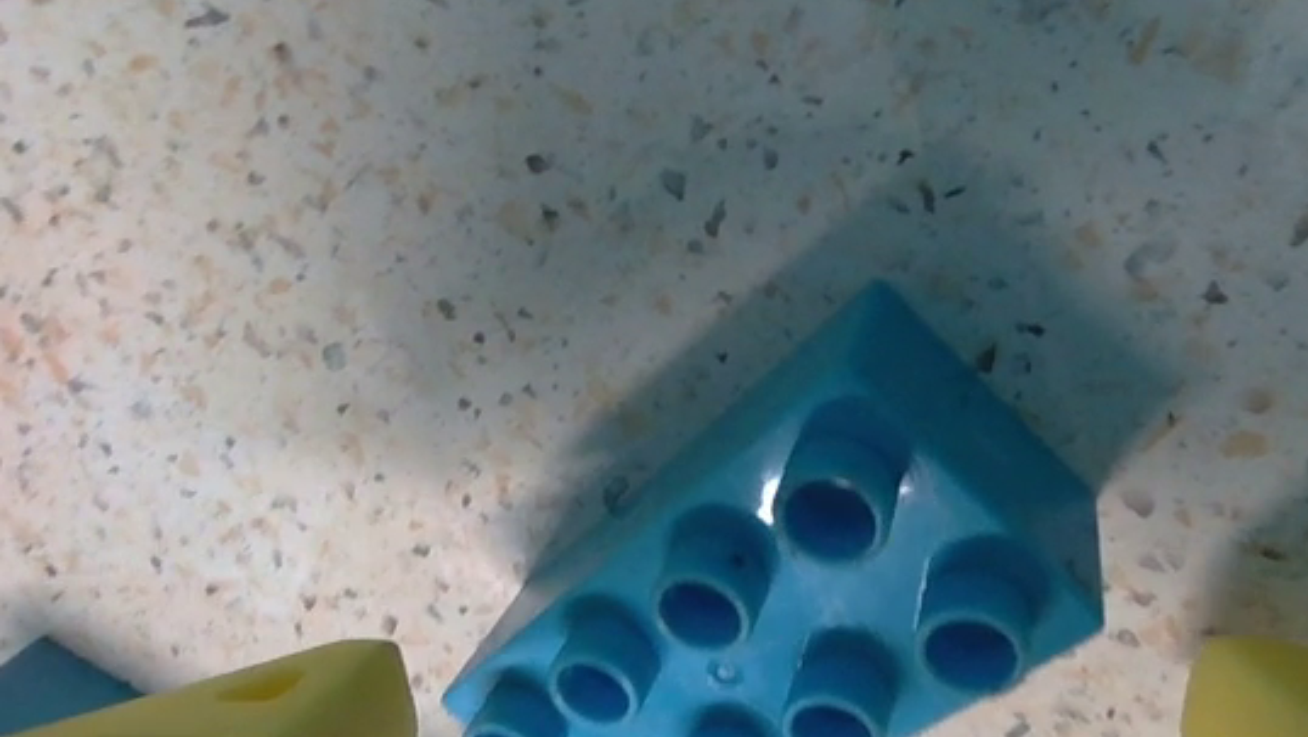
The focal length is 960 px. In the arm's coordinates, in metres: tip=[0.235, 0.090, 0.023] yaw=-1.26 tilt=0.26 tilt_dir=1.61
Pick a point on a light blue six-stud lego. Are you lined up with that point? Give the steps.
Light blue six-stud lego: pixel (791, 619)
Where the gripper would land: (795, 686)
Offset right in the image ≈ 0.000 m
Offset up in the image ≈ 0.010 m
Image right, in the arm's axes = (cos(yaw), sin(yaw)) = (cos(-1.26), sin(-1.26)) = (0.306, -0.952)
Image up, in the arm's axes = (-sin(yaw), cos(yaw)) = (0.952, 0.306)
Move = offset right * image right + offset up * image up = 0.000 * (0.306, -0.952) + 0.010 * (0.952, 0.306) = (0.010, 0.003) m
New position = tip + move = (0.235, 0.090) + (0.010, 0.003) = (0.245, 0.093) m
Distance to move = sqrt(0.010^2 + 0.003^2) = 0.010 m
Lined up (within 0.02 m)? 0.010 < 0.02, so yes
